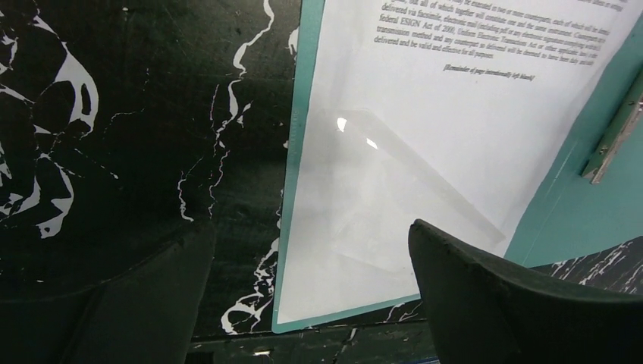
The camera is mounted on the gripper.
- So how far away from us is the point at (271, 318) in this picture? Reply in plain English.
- In camera coordinates, the point at (271, 318) has a depth of 21.9 cm.
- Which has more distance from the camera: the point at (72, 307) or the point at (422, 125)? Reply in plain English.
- Of the two, the point at (422, 125) and the point at (72, 307), the farther is the point at (422, 125).
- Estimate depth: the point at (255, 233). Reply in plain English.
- The point at (255, 233) has a depth from the camera of 17.8 cm.
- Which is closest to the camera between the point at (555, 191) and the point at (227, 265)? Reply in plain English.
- Of the point at (555, 191) and the point at (227, 265), the lower depth value goes to the point at (227, 265).
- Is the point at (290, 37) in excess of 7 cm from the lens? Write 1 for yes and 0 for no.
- 1
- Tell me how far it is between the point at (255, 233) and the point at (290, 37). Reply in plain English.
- Straight-line distance, the point at (255, 233) to the point at (290, 37): 10.0 cm.
